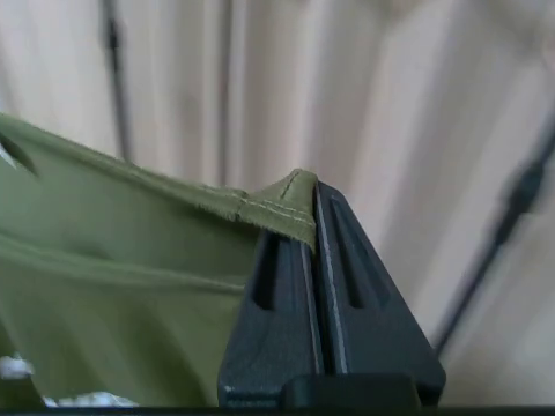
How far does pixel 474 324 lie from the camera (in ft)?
2.481

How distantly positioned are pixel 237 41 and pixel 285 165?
26.9 centimetres

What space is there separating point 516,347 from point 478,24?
1.911 feet

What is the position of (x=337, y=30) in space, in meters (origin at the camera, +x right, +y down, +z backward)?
(0.099, -0.295, -0.622)

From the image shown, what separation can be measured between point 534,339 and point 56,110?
1.324 metres

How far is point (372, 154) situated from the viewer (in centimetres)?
68.4

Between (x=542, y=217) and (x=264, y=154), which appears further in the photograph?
(x=264, y=154)

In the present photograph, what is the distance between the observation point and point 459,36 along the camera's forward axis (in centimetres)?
55.3

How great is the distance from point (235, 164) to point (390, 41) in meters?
0.460

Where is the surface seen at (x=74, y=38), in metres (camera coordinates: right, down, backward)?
(-0.498, -0.416, -0.915)

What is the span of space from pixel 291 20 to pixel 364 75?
164mm

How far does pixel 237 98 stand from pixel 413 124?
375 millimetres

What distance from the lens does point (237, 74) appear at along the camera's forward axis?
2.529 feet

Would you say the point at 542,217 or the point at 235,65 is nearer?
the point at 542,217

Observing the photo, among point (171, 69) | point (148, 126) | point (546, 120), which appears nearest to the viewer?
point (546, 120)

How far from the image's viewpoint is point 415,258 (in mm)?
776

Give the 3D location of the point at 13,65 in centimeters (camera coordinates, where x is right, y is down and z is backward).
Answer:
(-74.2, -40.1, -104.5)

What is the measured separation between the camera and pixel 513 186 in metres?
0.587

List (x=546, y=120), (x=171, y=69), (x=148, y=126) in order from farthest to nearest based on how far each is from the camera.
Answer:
(x=148, y=126), (x=171, y=69), (x=546, y=120)

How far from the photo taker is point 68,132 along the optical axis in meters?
1.079

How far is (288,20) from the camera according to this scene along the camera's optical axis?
639 mm

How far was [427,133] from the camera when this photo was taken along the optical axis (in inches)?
25.64
